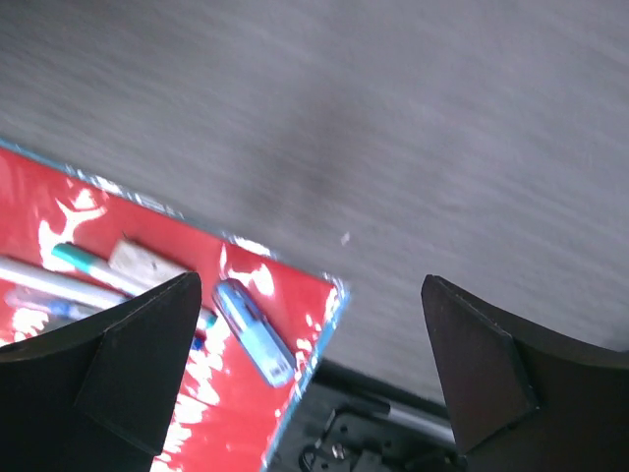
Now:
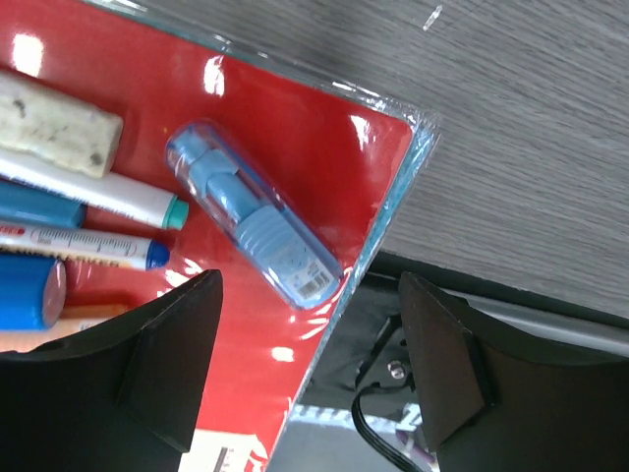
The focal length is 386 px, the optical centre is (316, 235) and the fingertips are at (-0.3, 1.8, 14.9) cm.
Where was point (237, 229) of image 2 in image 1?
[242, 335]
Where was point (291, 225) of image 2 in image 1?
[270, 336]
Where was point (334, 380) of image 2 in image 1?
[296, 458]
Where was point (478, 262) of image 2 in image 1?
[390, 373]
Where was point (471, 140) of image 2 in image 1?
[372, 296]
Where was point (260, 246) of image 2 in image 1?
[252, 345]
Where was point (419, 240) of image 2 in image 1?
[349, 355]
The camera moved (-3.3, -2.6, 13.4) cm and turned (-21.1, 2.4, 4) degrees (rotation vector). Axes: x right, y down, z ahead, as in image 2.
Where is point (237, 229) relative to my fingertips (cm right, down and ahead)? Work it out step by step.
In image 1: (242, 335)
Lens distortion: small
Corrected for the turn = (242, 335) rotated by (21.1, -2.4, -4) degrees = (229, 196)
Parallax in y = 196 − 229 = -33 px
Pixels from centre = 196 − 235 = -39 px
Depth = (focal length × move down − pixels from centre × move ahead) ÷ parallax = (386 × (-2.6) − (-39) × 13.4) ÷ (-33) = (-1003.6 − (-522.6)) ÷ (-33) = -481 ÷ (-33) = 14.6 cm
Right of the camera = (x − centre x) × depth ÷ focal length = (237 − 316) × 14.6 ÷ 386 = -3.0 cm
Down from the camera = (y − centre y) × depth ÷ focal length = (229 − 235) × 14.6 ÷ 386 = -0.2 cm
Offset = (right, down, depth) − fingertips = (-3.0, -0.2, 14.6) − (-0.3, 1.8, 14.9) = (-2.7, -2.0, -0.3) cm
If I closed now, would that point be between the fingertips? maybe
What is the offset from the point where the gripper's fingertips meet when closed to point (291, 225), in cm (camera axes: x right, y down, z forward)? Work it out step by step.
In image 1: (270, 336)
Lens distortion: small
Corrected for the turn = (270, 336) rotated by (21.1, -2.4, -4) degrees = (257, 195)
Parallax in x = 257 − 291 = -34 px
Pixels from centre = 257 − 316 = -59 px
Depth = (focal length × move right − pixels from centre × move ahead) ÷ parallax = (386 × (-3.3) − (-59) × 13.4) ÷ (-34) = (-1273.8 − (-790.6)) ÷ (-34) = -483.2 ÷ (-34) = 14.2 cm
Right of the camera = (x − centre x) × depth ÷ focal length = (291 − 316) × 14.2 ÷ 386 = -0.9 cm
Down from the camera = (y − centre y) × depth ÷ focal length = (225 − 235) × 14.2 ÷ 386 = -0.4 cm
Offset = (right, down, depth) − fingertips = (-0.9, -0.4, 14.2) − (-0.3, 1.8, 14.9) = (-0.6, -2.2, -0.7) cm
If I closed now, would that point be between the fingertips? no
